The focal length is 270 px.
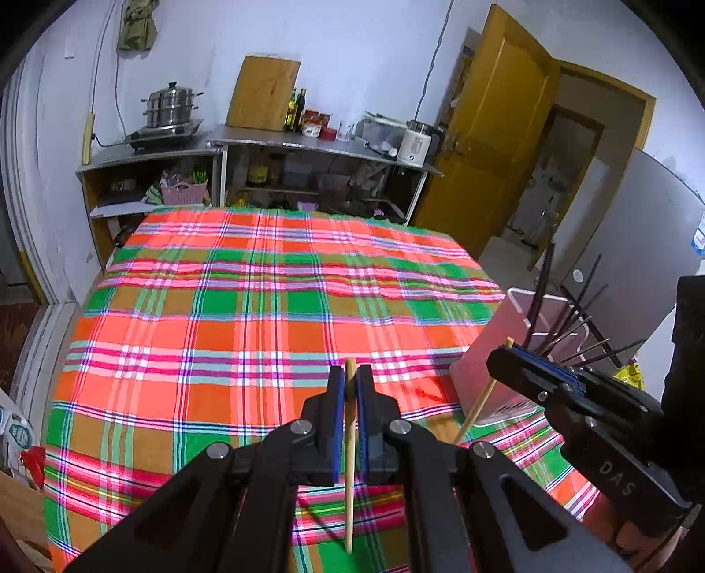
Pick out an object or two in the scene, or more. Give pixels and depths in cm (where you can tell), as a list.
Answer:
- plaid tablecloth (273, 318): 31.5 cm
- kettle (417, 143): 113.1 cm
- steamer pot (170, 106): 74.7 cm
- wooden chopstick (349, 476)
- yellow door (489, 132): 123.5 cm
- cutting board (263, 93): 104.6 cm

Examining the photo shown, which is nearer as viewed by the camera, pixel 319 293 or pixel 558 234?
pixel 319 293

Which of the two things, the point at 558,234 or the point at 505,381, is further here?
the point at 558,234

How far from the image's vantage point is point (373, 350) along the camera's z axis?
0.326m

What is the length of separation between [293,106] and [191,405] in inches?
59.00

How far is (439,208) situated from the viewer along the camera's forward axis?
1560 mm

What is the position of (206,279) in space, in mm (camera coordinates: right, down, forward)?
(-191, -32, 331)

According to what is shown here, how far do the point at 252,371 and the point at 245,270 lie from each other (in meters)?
0.162

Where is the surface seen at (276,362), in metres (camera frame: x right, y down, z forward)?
(-0.076, 0.063, 0.279)

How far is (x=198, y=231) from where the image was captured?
425 millimetres

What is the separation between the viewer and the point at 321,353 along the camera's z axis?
11.89 inches

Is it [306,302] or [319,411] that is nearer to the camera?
[319,411]

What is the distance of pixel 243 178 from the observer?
1274 mm

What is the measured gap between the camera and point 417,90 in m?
1.271

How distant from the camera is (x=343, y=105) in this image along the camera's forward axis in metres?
1.254

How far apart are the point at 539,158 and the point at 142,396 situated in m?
3.911

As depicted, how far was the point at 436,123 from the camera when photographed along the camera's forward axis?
57.73 inches

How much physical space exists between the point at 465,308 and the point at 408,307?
12.2 centimetres
